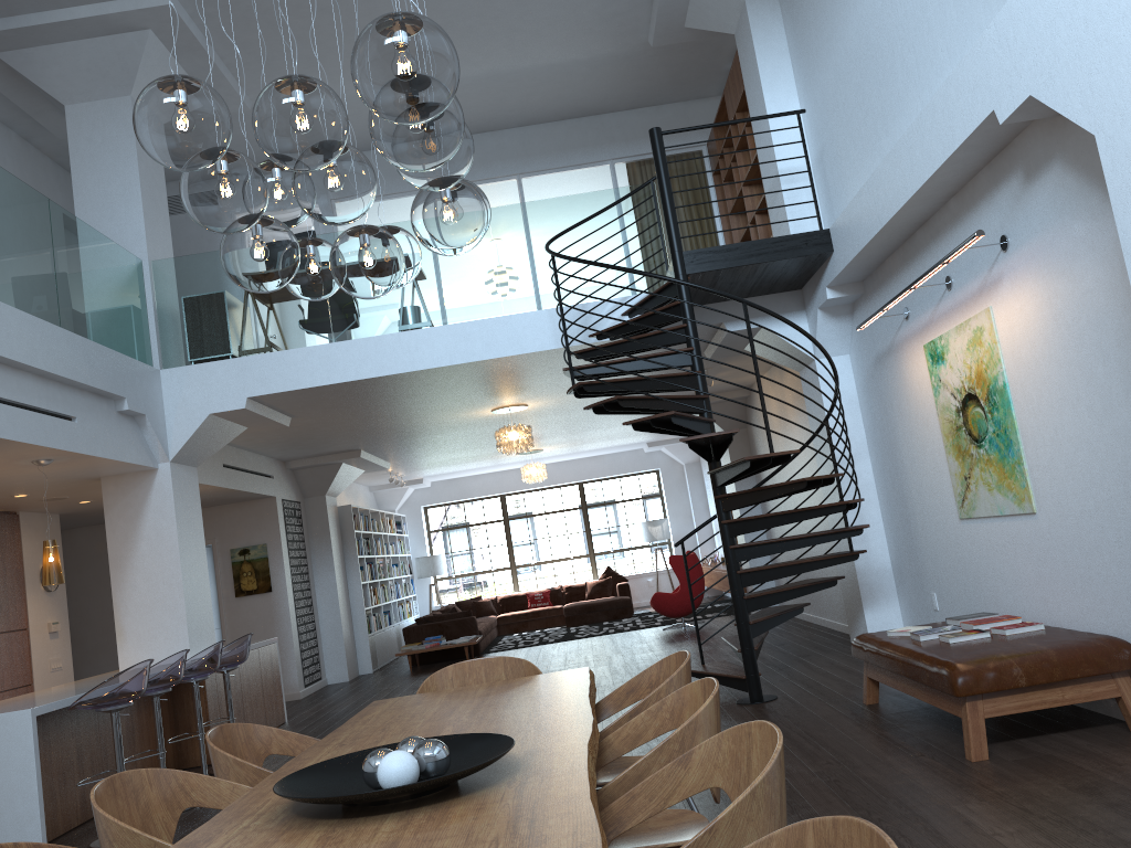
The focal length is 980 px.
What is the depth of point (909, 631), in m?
5.911
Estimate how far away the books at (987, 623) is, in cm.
565.4
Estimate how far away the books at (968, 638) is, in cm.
534.9
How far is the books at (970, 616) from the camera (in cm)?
597.1
